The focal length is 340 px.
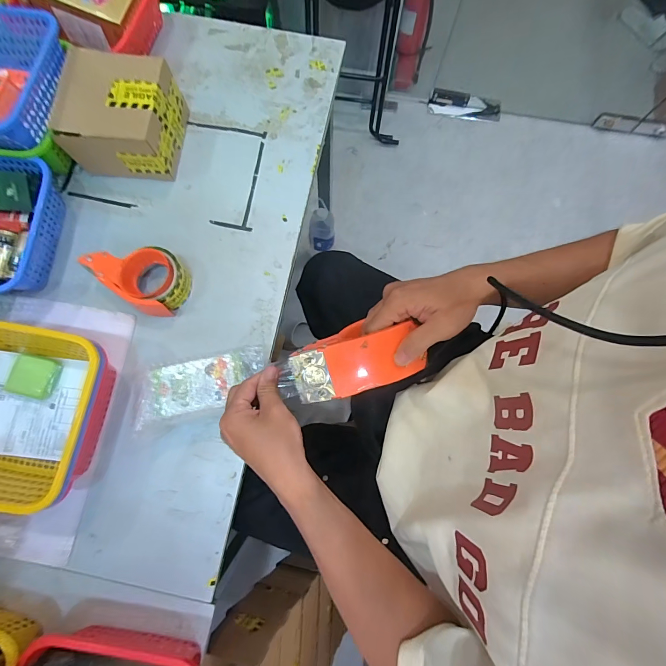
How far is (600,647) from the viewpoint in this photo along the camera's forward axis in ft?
0.495

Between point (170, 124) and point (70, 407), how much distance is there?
1.574 ft

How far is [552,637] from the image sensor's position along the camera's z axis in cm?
16.9

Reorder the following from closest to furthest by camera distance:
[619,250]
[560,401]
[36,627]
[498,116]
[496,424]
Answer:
[560,401] → [496,424] → [619,250] → [36,627] → [498,116]

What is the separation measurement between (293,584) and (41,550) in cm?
45.0

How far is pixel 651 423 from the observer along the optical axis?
16.9cm

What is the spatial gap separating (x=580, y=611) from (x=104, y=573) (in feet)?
1.896

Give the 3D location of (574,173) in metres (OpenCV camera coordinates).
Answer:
(1.022, -0.675, 1.482)

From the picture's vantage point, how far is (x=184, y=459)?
1.680 ft

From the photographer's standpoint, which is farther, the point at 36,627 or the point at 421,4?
the point at 421,4

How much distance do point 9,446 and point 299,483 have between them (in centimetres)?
46.2

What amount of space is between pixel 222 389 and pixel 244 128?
1.593ft

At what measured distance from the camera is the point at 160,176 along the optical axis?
59.6 centimetres

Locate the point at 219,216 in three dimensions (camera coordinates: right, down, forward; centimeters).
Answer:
(-19.9, -20.4, 60.3)

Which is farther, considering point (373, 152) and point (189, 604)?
point (373, 152)

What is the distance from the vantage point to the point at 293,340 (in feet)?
4.239

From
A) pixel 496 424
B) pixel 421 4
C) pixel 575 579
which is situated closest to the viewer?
pixel 575 579

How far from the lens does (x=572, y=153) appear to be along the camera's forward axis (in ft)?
4.938

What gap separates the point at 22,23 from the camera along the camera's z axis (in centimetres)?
53.5

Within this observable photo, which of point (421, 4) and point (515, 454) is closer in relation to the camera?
point (515, 454)

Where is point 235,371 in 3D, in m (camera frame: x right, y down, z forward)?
(-0.133, 0.053, 0.468)

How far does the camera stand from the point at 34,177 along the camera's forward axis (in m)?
0.521

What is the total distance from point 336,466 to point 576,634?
40.4cm
